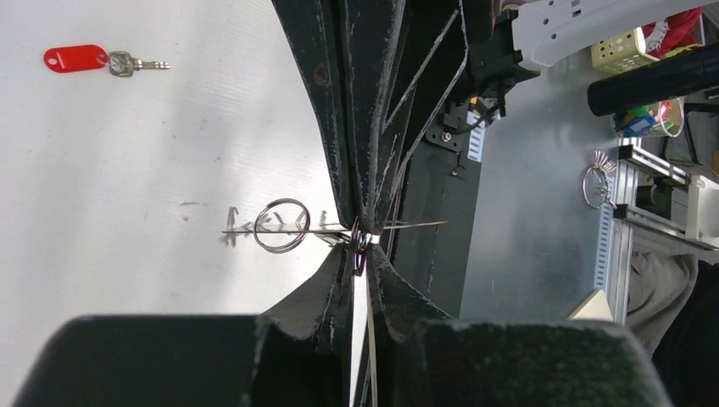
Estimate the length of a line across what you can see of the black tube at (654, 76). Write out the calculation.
Actual size ≈ 6.3 cm
Opposite edges: (650, 64), (661, 99)
Size in the image = √((661 − 650)² + (99 − 64)²) = 37 px
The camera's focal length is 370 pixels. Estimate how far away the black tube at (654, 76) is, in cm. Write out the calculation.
Depth = focal length × actual size ÷ size in the image = 370 × 6.3 ÷ 37 = 63.0 cm
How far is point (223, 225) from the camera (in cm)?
39.6
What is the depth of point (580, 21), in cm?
36.8
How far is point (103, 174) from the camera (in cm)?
34.8
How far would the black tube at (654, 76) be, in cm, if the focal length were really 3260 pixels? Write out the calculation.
Depth = focal length × actual size ÷ size in the image = 3260 × 6.3 ÷ 37 = 555.1 cm
